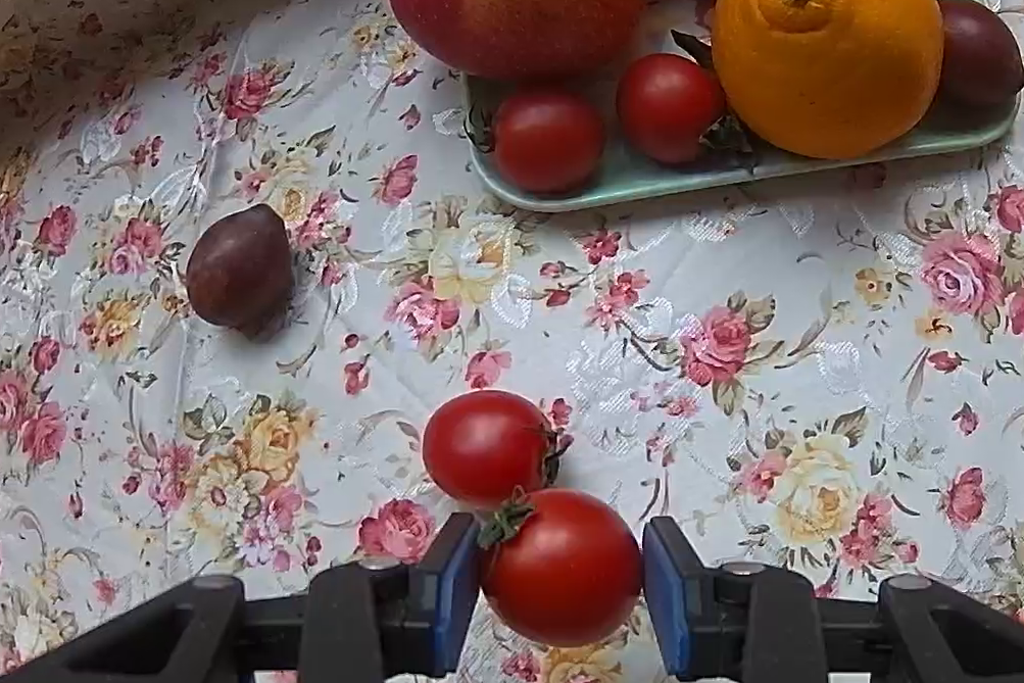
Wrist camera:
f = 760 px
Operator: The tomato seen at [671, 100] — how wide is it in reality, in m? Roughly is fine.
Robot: 0.03 m
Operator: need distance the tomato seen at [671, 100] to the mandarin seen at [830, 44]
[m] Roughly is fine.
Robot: 0.05 m
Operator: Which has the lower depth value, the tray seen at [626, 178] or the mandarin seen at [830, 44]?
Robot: the mandarin
